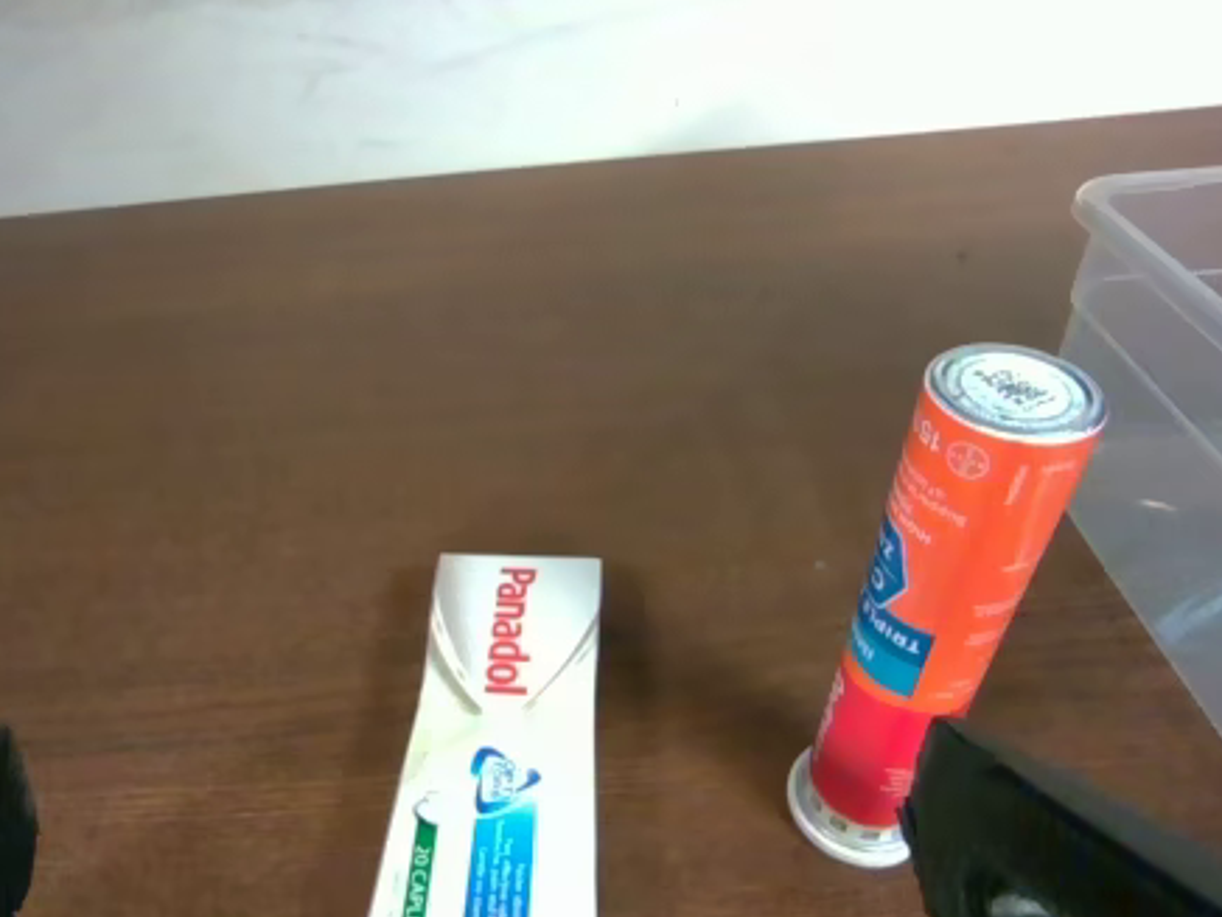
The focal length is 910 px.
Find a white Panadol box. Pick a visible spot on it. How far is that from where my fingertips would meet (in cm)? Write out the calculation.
Where the fingertips would meet: at (470, 772), depth: about 9.5 cm
White Panadol box: at (486, 879), depth: about 20.4 cm
Ahead = object depth - fingertip depth = 20.4 - 9.5 = 10.9 cm
Right of the fingertips: about 0.2 cm
Down from the fingertips: about 6.2 cm
Total distance = sqrt(ahead^2 + right^2 + down^2) = sqrt(10.9^2 + 0.2^2 + 6.2^2) = 12.5 cm
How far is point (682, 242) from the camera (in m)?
0.493
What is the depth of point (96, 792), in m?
0.261
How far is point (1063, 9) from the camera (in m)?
0.537
